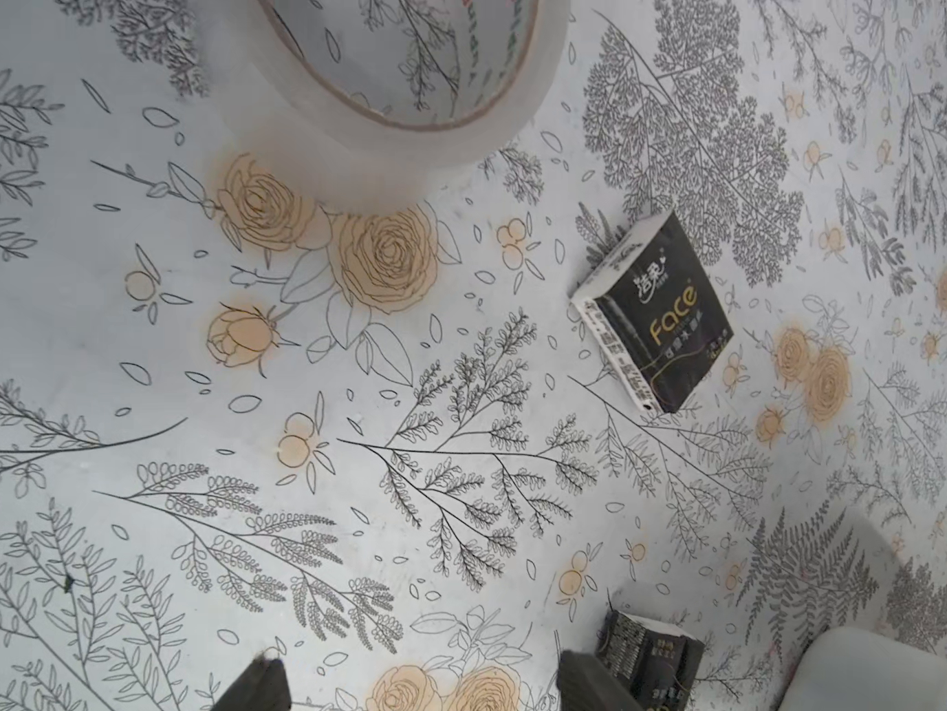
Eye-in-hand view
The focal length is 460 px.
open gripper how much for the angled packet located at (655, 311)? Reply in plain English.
Roughly 4.9 cm.

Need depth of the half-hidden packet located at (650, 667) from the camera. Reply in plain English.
I'd say 20.5 cm.

